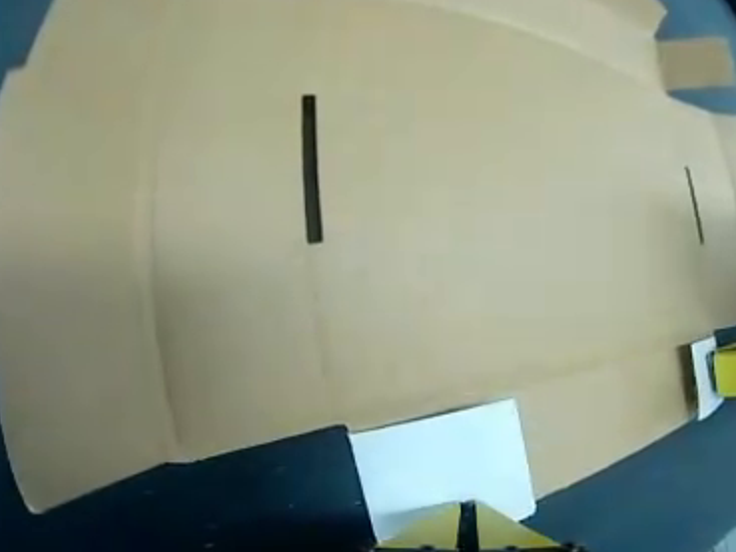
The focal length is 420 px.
Kindly provide the distance between the surface at (x=379, y=256) and the surface at (x=395, y=337).
Answer: 2.3 cm
camera to the surface at (x=669, y=407) distance pls
A. 13.4 cm
B. 28.7 cm
Answer: A
Tell me how far into the scene the flat cardboard box seen at (x=409, y=206) sits, measured from the camera.
A. 12.4 cm
B. 5.6 cm
Answer: A
